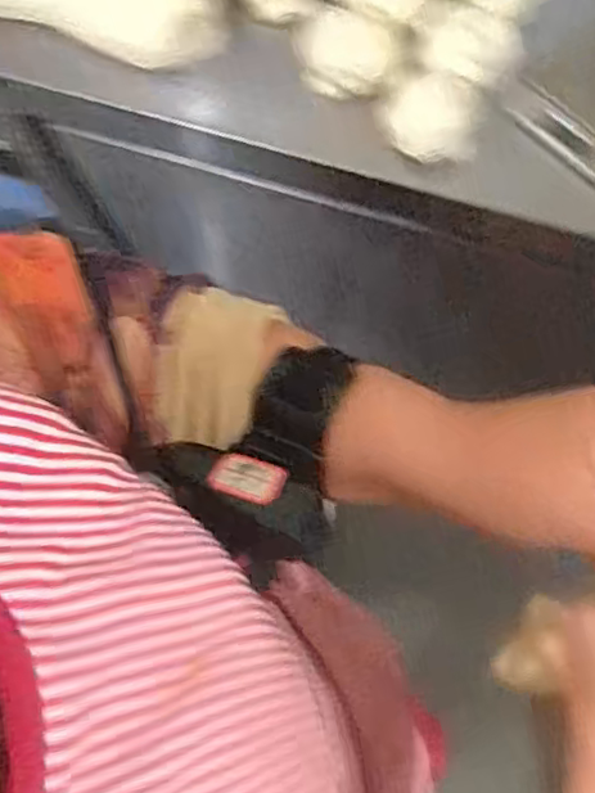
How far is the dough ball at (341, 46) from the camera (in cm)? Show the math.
Opposite edges: (295, 52), (404, 52)
Real size: about 8.8 cm
Apparent size = 404 - 295 = 109 px
Focal length: about 760 px
Distance from the camera = focal length * real size / apparent size = 760 * 8.8 / 109 = 61.4 cm
